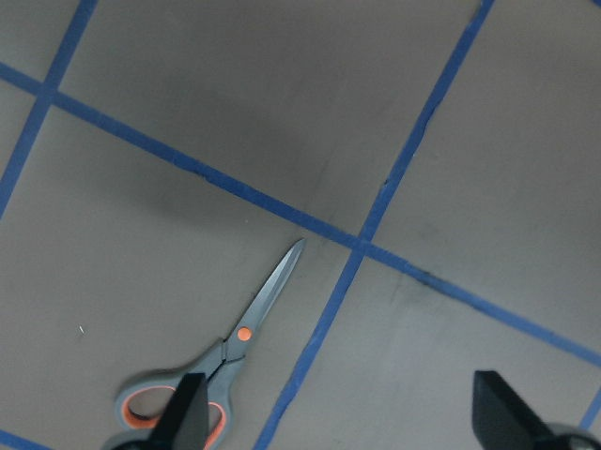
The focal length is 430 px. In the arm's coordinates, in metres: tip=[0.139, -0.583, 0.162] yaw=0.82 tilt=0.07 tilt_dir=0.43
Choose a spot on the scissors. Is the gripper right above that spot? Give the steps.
Scissors: pixel (220, 363)
Spot straight below the gripper: (306, 275)
Offset right in the image ≈ -0.064 m
Offset up in the image ≈ -0.063 m
Image right, in the arm's axes = (cos(yaw), sin(yaw)) = (cos(0.82), sin(0.82)) = (0.682, 0.731)
Image up, in the arm's axes = (-sin(yaw), cos(yaw)) = (-0.731, 0.682)
Move = offset right · image right + offset up · image up = -0.064 · (0.682, 0.731) + (-0.063) · (-0.731, 0.682) = (0.002, -0.090) m
New position = tip + move = (0.139, -0.583) + (0.002, -0.090) = (0.141, -0.673) m
Length of the move = √(0.002² + (-0.090)²) = 0.090 m
Lined up (within 0.02 m)? 0.090 ≥ 0.02, so no
